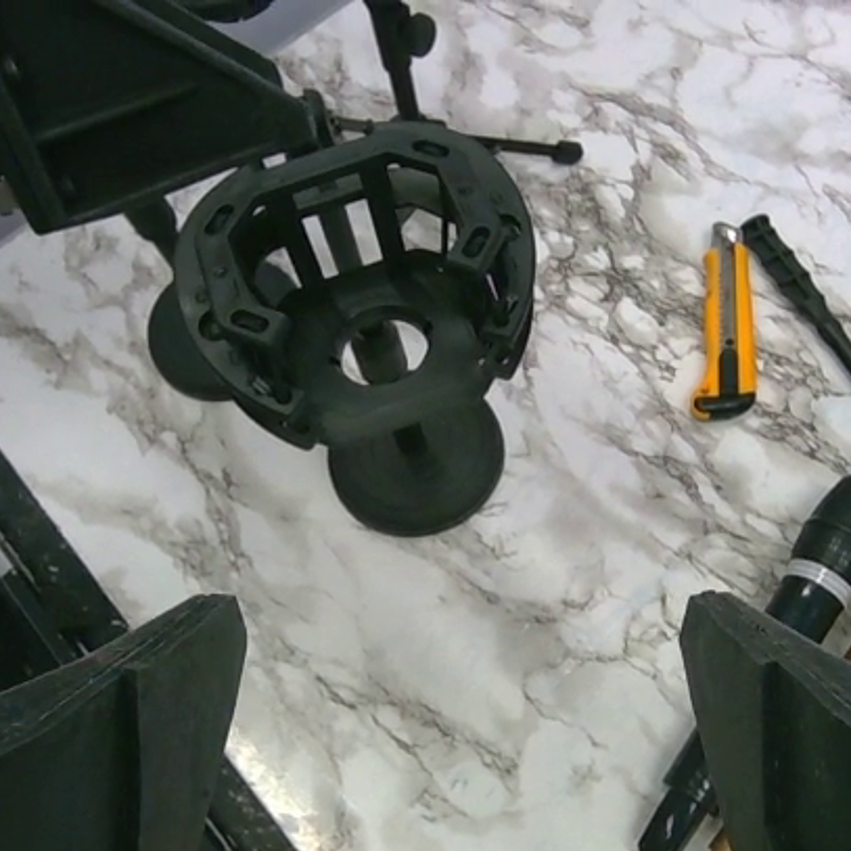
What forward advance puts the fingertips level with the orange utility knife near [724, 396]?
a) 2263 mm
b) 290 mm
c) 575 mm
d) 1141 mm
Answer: b)
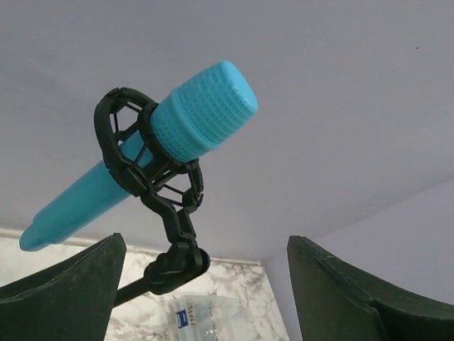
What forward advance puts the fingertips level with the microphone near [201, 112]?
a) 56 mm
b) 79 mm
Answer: b)
